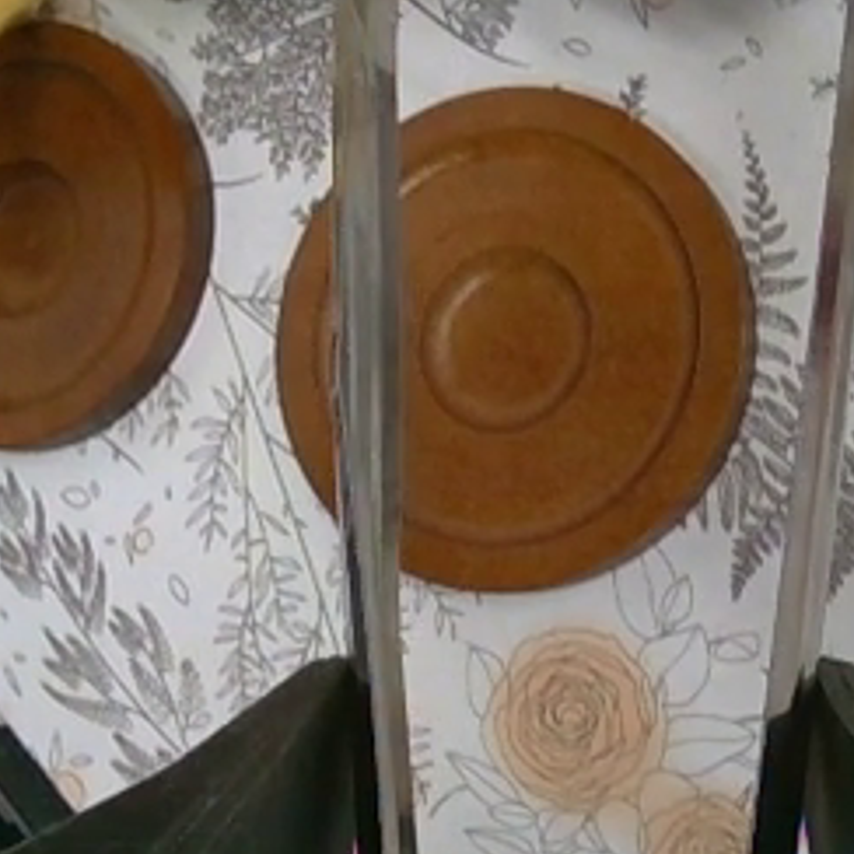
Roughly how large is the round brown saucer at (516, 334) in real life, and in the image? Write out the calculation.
True size: about 10.1 cm
Edges: (577, 99), (577, 579)
Apparent size = 579 - 99 = 480 px
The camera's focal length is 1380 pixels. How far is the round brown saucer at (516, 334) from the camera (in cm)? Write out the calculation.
Distance = focal length * true size / apparent size = 1380 * 10.1 / 480 = 29.0 cm
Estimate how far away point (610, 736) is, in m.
0.30
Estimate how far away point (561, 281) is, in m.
0.29
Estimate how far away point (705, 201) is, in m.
0.28
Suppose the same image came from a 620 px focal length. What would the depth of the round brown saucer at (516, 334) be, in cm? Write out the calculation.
Distance = focal length * true size / apparent size = 620 * 10.1 / 480 = 13.0 cm
